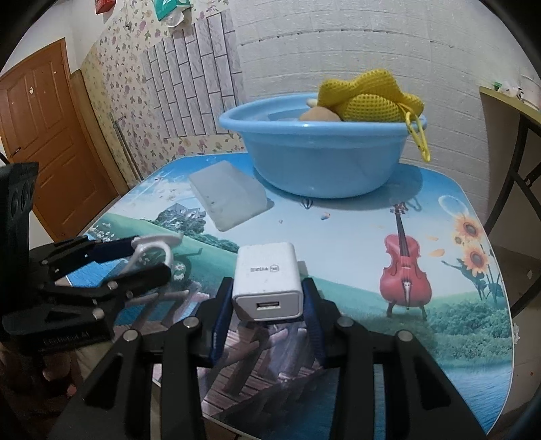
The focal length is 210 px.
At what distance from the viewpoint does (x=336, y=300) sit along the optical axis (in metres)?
0.134

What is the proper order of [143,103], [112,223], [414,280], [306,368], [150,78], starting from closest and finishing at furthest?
[306,368], [414,280], [112,223], [150,78], [143,103]

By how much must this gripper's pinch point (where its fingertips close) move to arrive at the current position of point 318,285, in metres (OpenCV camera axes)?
(0.035, 0.005, 0.016)

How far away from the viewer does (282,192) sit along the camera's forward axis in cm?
24.6

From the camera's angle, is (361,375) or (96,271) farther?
(96,271)

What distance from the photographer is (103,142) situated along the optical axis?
138.5 centimetres

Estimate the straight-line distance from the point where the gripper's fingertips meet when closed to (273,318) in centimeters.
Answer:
2.2

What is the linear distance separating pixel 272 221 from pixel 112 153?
209.3 centimetres

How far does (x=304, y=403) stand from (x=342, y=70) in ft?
2.571

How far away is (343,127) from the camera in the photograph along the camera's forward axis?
0.411 feet

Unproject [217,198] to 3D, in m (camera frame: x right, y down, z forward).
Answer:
(-0.049, -0.029, 0.198)

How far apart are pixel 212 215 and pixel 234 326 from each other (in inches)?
4.17

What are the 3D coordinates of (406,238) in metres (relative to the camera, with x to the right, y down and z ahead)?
(0.128, 0.010, 0.162)

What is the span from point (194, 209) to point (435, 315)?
274mm

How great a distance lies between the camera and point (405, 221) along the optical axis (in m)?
0.178

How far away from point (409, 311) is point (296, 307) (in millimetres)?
85

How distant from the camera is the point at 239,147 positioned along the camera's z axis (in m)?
0.923

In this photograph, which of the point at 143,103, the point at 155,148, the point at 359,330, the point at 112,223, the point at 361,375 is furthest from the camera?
the point at 155,148

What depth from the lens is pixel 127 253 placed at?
0.536 ft

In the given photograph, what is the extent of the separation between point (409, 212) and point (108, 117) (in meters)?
1.999

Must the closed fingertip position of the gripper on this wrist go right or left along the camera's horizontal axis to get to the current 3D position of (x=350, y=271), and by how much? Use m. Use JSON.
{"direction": "right", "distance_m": 0.063}

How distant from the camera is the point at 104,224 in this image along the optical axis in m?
0.278

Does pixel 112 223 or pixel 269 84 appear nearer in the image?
pixel 112 223

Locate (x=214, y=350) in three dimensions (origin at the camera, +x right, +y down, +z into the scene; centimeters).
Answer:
(-2.0, 4.4, 6.4)

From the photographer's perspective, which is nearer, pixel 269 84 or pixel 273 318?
pixel 273 318

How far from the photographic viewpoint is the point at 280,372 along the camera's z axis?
0.333 ft

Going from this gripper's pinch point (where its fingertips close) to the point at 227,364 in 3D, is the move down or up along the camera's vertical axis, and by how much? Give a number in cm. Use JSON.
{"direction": "down", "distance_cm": 4.9}
